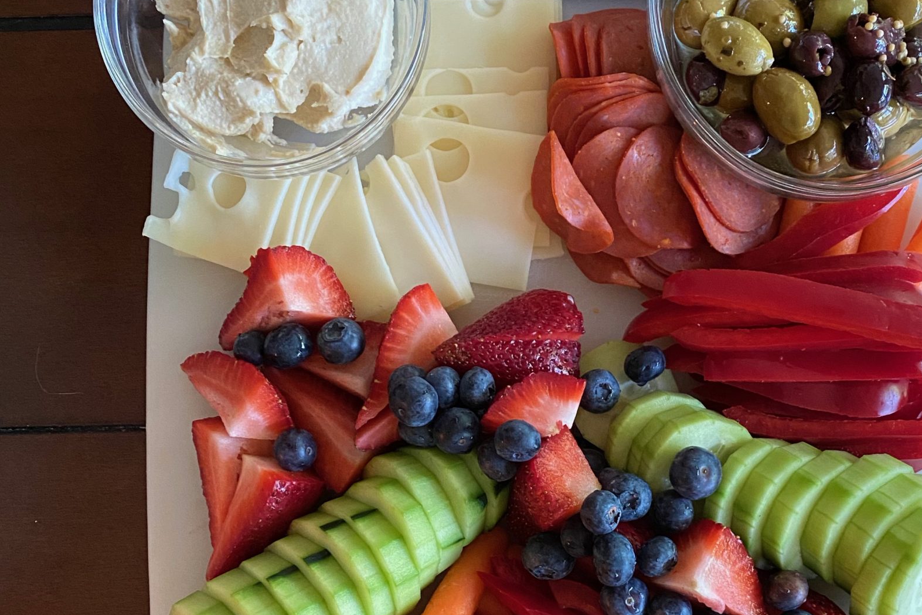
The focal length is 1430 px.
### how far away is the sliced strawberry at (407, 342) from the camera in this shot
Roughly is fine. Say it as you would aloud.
sixteen inches

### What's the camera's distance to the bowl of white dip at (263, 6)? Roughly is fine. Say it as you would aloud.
fifteen inches

